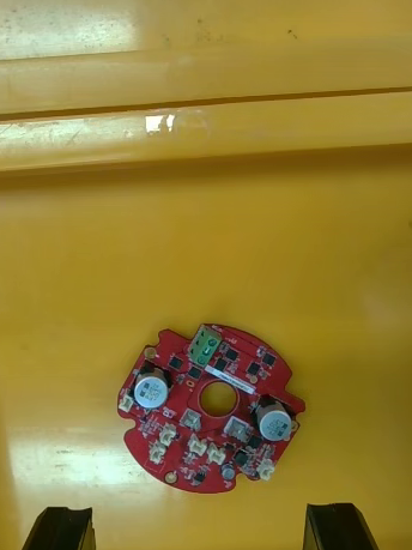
Input: Give the pixel coordinates of the board.
Output: [210, 408]
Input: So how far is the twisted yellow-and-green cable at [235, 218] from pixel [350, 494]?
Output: I can't spot any twisted yellow-and-green cable.
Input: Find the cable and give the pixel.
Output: I'd need a view that shows the cable, and this one doesn't.
